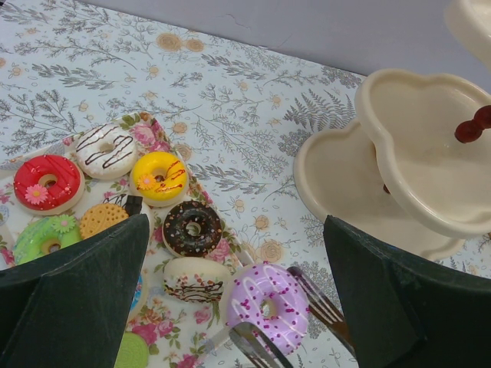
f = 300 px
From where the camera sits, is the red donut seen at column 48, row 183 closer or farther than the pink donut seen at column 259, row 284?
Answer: farther
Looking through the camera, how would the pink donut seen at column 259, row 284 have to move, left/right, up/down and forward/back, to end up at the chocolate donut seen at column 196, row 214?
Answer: left 6.3 centimeters; up 3.9 centimeters; forward 12.6 centimeters
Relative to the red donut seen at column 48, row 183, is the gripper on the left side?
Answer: no
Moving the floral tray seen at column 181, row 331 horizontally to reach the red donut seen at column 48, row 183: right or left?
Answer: left
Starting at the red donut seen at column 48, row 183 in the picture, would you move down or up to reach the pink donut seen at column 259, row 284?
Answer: down
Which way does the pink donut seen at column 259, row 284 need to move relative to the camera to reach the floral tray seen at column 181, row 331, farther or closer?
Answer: farther
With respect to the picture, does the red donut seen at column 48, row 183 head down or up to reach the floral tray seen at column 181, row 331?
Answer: down
